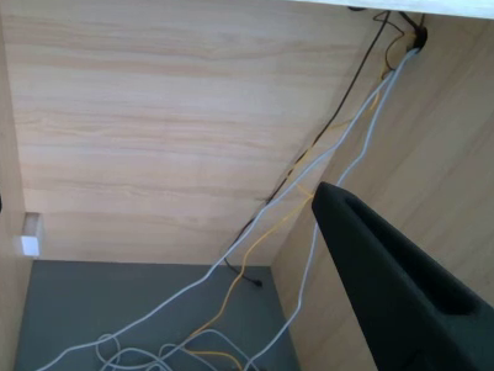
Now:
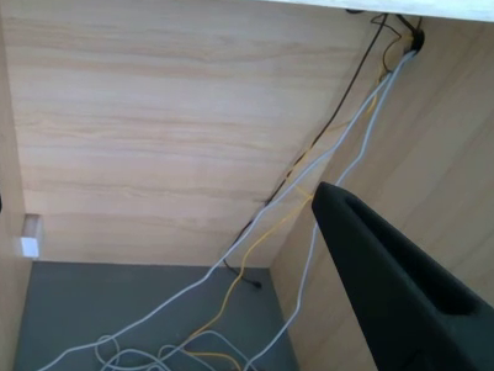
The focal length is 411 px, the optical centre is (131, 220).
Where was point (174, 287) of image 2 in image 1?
[175, 286]
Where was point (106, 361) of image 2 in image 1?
[107, 360]
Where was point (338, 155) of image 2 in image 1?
[339, 154]
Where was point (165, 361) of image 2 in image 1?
[166, 360]
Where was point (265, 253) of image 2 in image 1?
[266, 252]
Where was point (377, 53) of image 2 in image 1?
[379, 51]
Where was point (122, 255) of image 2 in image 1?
[123, 254]
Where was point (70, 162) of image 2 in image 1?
[71, 160]
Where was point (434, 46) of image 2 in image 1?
[437, 43]
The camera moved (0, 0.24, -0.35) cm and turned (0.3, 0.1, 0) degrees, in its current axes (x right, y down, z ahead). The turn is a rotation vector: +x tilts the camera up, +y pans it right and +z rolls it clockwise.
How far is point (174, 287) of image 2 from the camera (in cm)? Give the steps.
Match in image 1: (175, 286)
Lens distortion: small
Without the rotation = (175, 286) rotated by (-0.3, -0.1, 0) degrees = (174, 288)
Parallax in y = 288 - 287 = 1 px, too small to triangulate
Estimated depth: about 123.1 cm
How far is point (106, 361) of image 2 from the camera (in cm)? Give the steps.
Match in image 1: (107, 360)
Lens distortion: small
Without the rotation = (107, 360) rotated by (-0.3, -0.1, 0) degrees = (106, 362)
Parallax in y = 362 - 361 = 1 px, too small to triangulate
Estimated depth: about 108.7 cm
